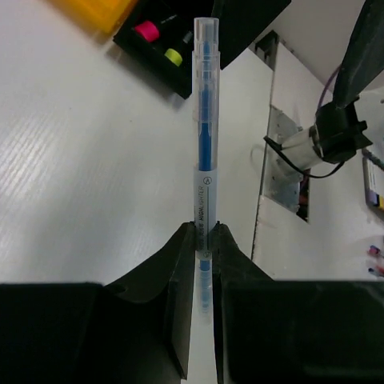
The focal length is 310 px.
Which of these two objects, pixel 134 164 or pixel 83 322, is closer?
pixel 83 322

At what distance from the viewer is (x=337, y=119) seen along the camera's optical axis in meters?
0.45

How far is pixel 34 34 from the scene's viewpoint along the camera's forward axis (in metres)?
0.37

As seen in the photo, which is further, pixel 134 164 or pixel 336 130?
pixel 336 130

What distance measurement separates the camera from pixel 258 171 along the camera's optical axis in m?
0.53

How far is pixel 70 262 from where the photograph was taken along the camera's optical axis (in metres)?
0.32

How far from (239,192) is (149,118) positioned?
17.7 cm

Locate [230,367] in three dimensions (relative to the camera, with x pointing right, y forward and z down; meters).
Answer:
(0.004, 0.029, 0.016)

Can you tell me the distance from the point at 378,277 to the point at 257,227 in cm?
38.0

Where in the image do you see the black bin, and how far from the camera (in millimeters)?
[138, 49], 408 millimeters

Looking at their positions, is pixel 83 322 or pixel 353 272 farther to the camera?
pixel 353 272

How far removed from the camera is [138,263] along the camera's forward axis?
36.2cm

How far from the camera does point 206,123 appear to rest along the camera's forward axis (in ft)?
0.38

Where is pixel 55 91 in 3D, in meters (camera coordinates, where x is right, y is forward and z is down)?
(-0.153, 0.364, -0.113)

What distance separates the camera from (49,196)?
1.076 ft

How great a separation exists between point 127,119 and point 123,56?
3.77 inches

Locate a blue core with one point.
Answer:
(205,136)

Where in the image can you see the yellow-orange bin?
[98, 9]

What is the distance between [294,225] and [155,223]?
0.27 meters

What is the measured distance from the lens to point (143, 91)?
0.44 meters
